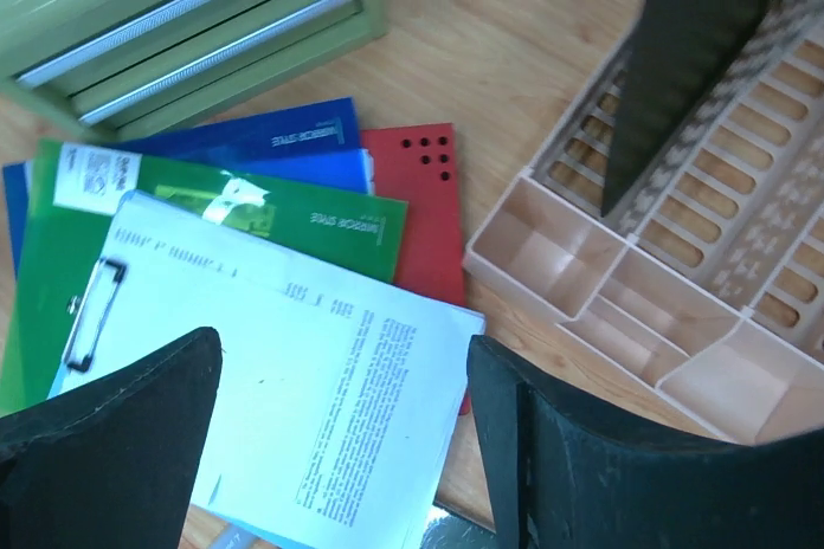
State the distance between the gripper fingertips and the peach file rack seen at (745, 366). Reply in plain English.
Straight-line range from the fingertips to the peach file rack seen at (745, 366): 358 mm.
